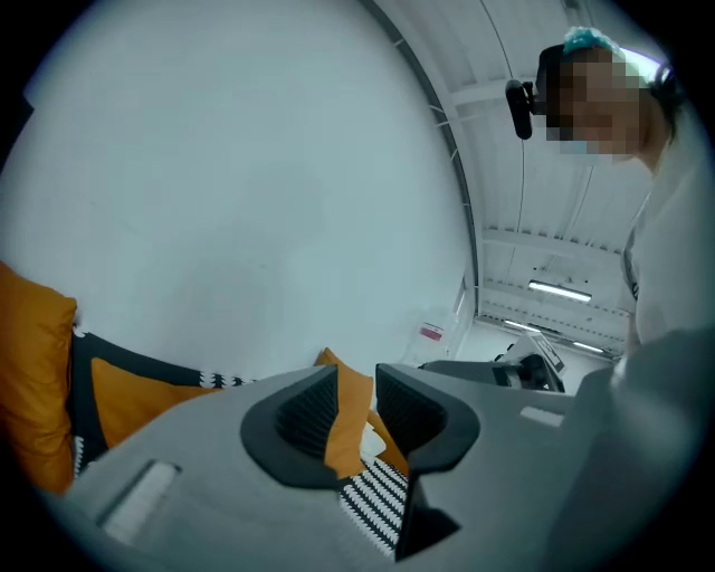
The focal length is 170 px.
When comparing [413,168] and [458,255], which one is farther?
[458,255]

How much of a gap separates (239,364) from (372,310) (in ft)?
2.212

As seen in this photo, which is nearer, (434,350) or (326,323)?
(326,323)

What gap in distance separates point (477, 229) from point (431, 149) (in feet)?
5.002

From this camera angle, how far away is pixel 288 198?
490 millimetres

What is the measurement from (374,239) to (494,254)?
2.949 meters

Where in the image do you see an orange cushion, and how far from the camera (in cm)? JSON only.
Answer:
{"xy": [349, 420], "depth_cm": 62.3}

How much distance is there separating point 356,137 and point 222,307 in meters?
0.833

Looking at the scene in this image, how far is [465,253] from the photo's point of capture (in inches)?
91.37

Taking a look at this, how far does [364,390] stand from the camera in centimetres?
76.8

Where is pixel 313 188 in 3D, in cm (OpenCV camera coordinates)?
(-15.3, -33.5, 53.9)

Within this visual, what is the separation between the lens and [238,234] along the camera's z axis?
1.355ft

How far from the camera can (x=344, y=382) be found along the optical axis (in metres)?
0.683

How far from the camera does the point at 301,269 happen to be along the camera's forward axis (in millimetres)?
580

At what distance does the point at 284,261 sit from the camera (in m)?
0.531

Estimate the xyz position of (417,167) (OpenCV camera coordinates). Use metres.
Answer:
(0.406, -0.782, 0.969)

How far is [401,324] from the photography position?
3.978 ft

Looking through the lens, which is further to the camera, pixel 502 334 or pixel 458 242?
pixel 502 334
